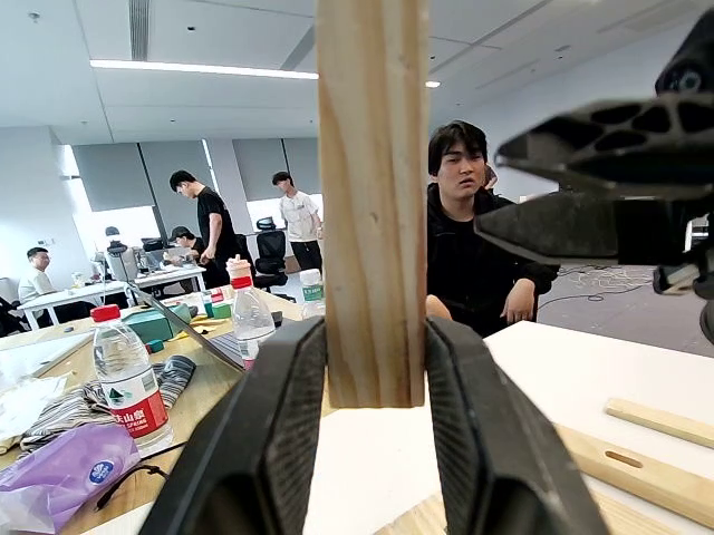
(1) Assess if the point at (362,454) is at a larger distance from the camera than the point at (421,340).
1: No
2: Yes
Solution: 2
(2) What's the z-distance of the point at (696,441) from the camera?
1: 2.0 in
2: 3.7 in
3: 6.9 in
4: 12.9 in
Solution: 4
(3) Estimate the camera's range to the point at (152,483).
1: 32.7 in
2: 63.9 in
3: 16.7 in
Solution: 3
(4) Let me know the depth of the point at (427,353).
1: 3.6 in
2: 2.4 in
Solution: 1
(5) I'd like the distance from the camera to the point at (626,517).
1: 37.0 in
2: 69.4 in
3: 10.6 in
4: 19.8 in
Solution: 3
